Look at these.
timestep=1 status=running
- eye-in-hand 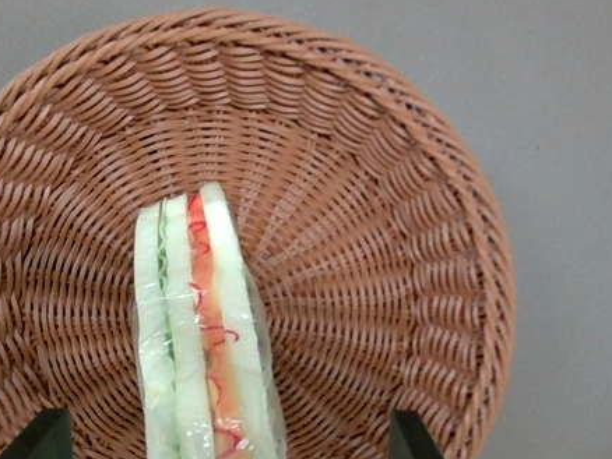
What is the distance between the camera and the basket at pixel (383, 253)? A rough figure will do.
30 centimeters

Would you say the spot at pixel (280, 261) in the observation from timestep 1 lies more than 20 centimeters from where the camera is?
yes

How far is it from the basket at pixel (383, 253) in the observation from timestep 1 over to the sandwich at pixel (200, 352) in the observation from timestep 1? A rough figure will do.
13 centimeters

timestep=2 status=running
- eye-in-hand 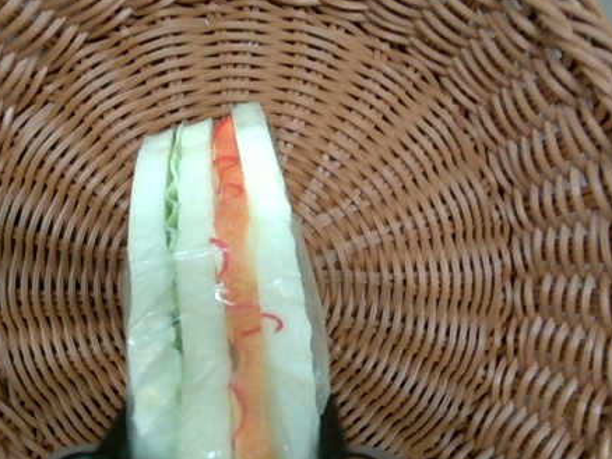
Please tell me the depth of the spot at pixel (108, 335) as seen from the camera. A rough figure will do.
21 centimeters

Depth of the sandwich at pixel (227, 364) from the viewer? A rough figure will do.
14 centimeters

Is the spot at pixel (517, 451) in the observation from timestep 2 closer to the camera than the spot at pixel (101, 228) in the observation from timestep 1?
yes

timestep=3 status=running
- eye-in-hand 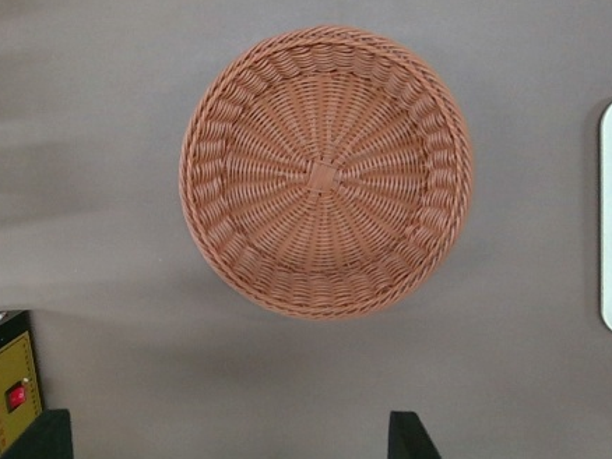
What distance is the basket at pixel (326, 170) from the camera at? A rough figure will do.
58 centimeters

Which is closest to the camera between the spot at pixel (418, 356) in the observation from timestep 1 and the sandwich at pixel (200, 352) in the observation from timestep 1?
the sandwich at pixel (200, 352) in the observation from timestep 1

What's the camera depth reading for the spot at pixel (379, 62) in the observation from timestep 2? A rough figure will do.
21 centimeters

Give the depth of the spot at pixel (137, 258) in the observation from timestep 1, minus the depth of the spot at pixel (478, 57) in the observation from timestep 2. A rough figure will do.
4 centimeters

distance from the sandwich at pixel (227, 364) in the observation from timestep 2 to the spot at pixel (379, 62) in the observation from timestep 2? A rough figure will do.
13 centimeters

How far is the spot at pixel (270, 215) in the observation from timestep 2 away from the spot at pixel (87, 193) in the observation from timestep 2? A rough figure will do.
9 centimeters

